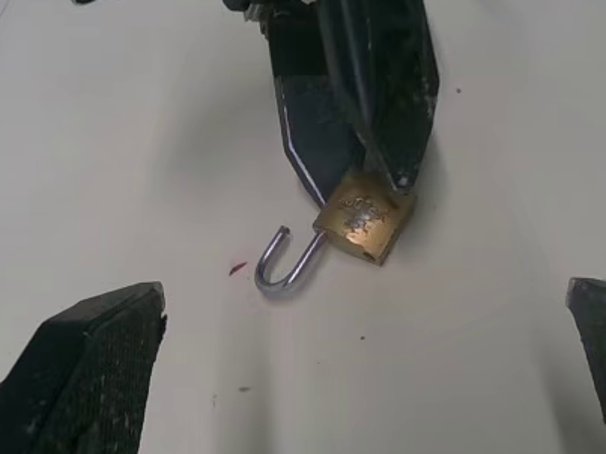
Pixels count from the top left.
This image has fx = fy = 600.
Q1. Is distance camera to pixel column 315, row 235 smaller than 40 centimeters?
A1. Yes.

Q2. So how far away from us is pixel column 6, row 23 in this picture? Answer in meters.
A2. 0.388 meters from the camera.

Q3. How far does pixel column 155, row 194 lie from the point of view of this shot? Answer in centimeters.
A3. It's about 21.7 centimeters away.

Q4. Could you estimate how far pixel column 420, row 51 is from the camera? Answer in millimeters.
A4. 139 millimeters.

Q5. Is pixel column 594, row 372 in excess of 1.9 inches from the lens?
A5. Yes.

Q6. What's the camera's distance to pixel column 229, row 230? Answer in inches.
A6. 7.6 inches from the camera.

